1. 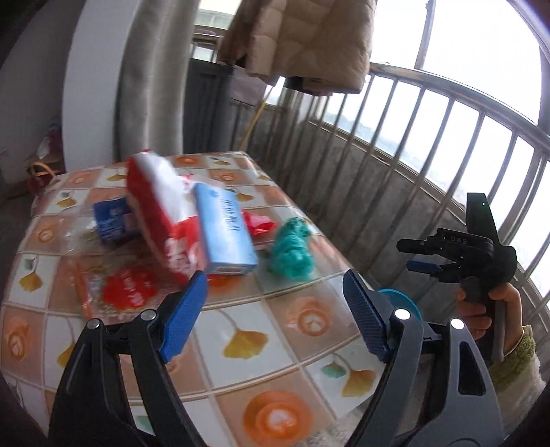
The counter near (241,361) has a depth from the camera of 17.9 centimeters.
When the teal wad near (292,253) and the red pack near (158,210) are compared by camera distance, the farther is the teal wad.
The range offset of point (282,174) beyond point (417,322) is 162.3 centimeters.
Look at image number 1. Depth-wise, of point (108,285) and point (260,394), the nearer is point (260,394).
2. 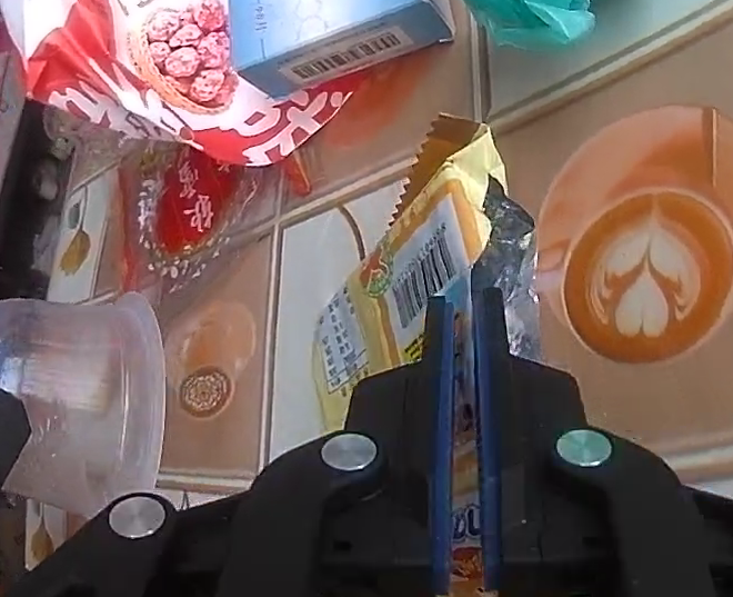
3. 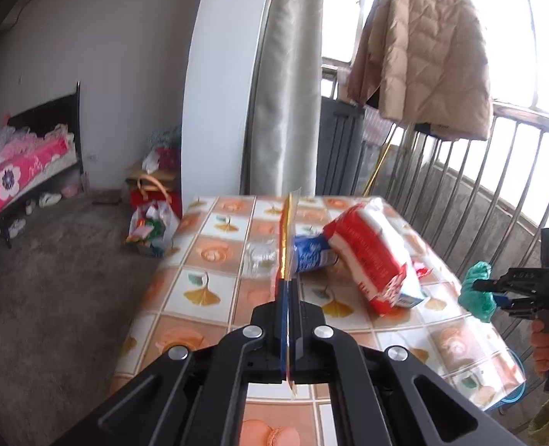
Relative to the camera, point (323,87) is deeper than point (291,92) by 54.6 centimeters.
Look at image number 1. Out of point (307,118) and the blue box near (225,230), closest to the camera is the blue box near (225,230).
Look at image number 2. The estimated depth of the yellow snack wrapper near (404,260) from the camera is 14.5 centimeters.
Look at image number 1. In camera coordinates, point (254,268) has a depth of 29.8 centimeters.
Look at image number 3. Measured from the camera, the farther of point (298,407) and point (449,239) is point (449,239).
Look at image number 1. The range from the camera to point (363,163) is 98.3 centimeters.
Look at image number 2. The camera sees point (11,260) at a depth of 206.6 centimeters.
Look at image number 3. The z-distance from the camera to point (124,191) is 159.5 centimeters.
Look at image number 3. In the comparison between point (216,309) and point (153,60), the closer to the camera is point (216,309).
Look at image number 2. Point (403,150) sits 21.8 centimeters from the camera.
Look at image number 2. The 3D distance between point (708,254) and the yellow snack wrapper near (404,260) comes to 6.5 centimeters.
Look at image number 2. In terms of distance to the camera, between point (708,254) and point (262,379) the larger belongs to point (262,379).
